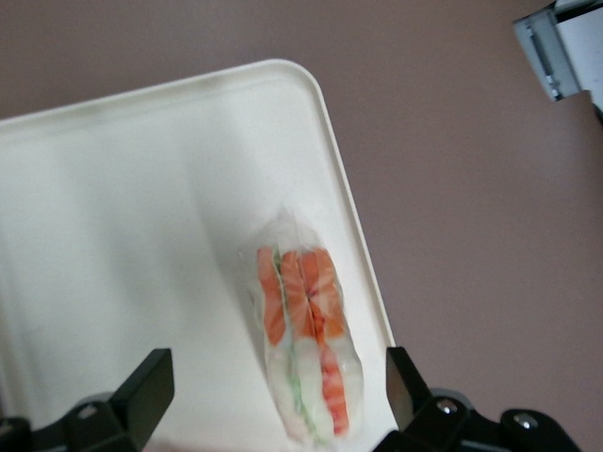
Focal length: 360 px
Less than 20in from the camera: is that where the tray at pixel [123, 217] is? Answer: yes
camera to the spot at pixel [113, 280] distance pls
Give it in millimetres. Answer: about 258mm
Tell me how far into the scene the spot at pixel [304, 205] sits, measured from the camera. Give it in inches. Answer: about 10.9in
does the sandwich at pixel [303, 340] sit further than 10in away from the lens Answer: no
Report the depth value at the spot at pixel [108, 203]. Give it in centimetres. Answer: about 26.0cm
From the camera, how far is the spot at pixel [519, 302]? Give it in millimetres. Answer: about 294mm
